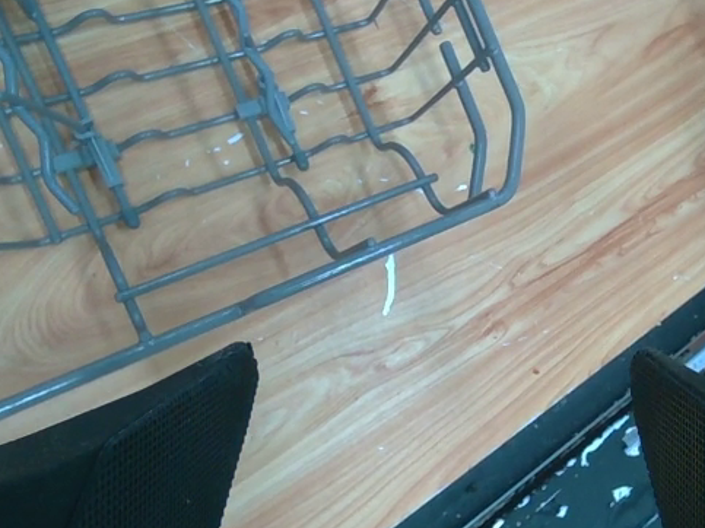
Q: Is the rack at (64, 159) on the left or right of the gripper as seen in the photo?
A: Left, no doubt.
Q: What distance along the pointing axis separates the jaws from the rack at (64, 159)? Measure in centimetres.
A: 12.9 centimetres in the pointing direction.
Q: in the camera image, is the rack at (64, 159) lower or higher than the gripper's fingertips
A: In the camera image, the rack at (64, 159) appears higher than the gripper's fingertips.
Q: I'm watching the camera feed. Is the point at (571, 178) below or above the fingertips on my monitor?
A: In the shot, the point at (571, 178) is above the fingertips.
